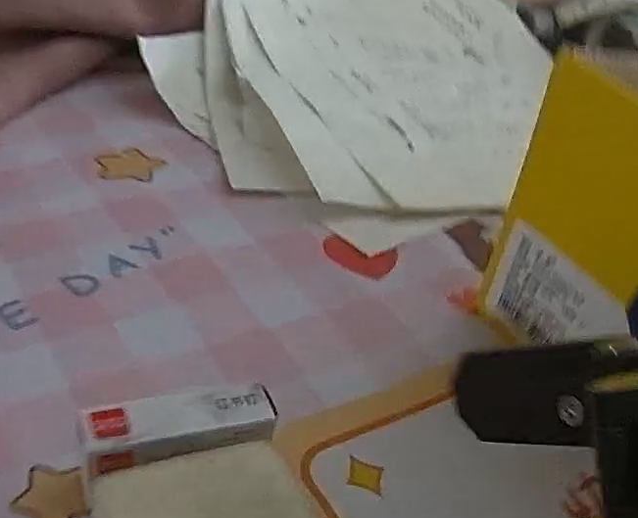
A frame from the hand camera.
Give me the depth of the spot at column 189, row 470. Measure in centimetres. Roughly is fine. 18 cm
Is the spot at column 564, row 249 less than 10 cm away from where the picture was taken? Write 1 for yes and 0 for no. 0
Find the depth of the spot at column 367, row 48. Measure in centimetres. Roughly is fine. 50 cm
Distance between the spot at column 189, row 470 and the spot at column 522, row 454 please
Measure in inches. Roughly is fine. 5 in
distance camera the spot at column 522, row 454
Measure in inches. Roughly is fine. 10 in
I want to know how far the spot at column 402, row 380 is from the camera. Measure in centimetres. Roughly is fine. 27 cm
